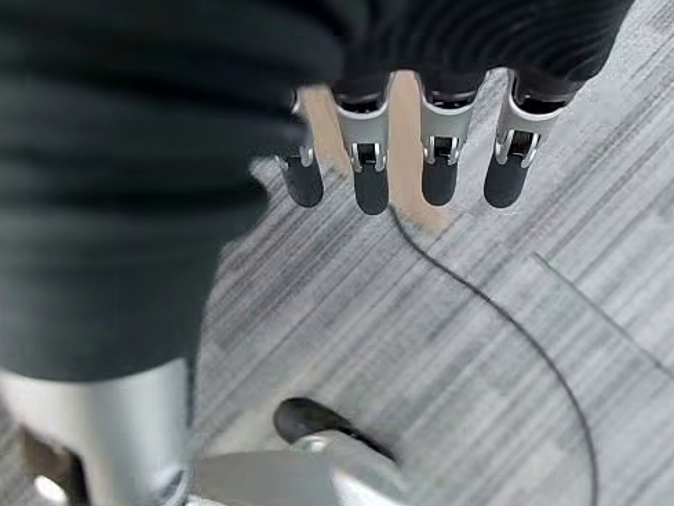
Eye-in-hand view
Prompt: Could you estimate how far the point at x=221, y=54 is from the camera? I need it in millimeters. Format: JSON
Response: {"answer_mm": 50}

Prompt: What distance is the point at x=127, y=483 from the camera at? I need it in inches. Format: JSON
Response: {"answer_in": 2.7}

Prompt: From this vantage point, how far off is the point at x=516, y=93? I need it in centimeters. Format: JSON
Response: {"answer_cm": 13.3}

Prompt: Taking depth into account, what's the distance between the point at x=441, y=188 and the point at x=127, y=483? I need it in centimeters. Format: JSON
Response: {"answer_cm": 17.4}

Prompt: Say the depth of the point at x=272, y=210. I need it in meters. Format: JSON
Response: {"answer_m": 0.644}

